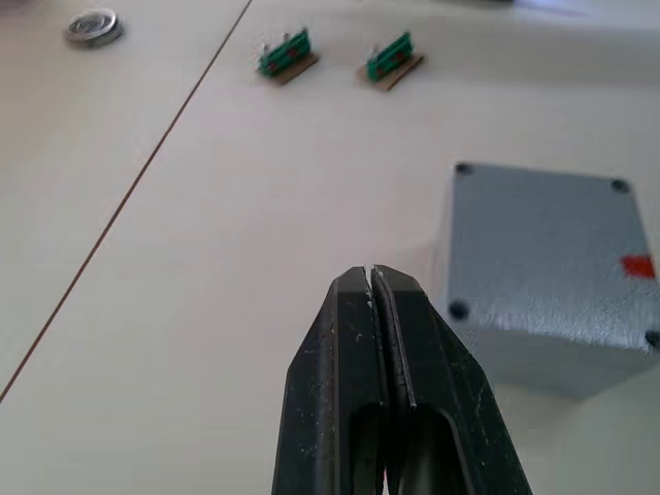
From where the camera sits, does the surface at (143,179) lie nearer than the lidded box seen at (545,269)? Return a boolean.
False
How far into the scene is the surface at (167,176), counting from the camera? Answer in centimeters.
~25.9 centimeters
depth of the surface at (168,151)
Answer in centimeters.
~27.2 centimeters
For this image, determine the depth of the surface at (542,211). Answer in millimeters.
~160 millimeters
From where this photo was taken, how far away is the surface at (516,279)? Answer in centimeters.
~14.3 centimeters
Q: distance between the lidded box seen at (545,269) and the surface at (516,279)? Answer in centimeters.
~1.2 centimeters
